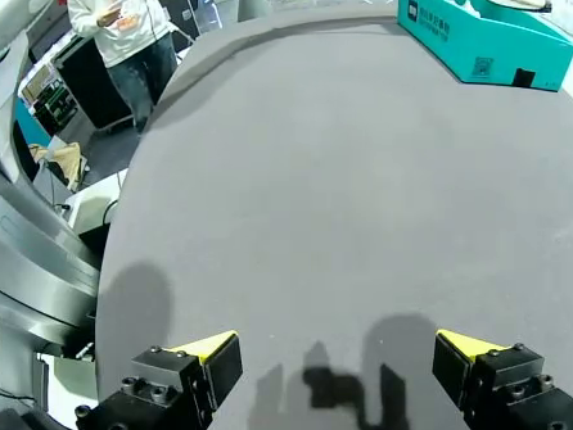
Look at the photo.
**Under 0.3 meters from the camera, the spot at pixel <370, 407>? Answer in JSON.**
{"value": true}

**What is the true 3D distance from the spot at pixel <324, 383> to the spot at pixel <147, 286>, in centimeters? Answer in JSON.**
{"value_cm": 23.0}

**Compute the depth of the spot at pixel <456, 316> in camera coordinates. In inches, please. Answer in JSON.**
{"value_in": 7.8}

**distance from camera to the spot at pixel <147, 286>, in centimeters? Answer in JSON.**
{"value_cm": 29.4}

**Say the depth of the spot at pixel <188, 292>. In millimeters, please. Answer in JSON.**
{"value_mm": 277}

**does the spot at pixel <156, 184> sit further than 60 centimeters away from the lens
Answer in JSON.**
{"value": false}

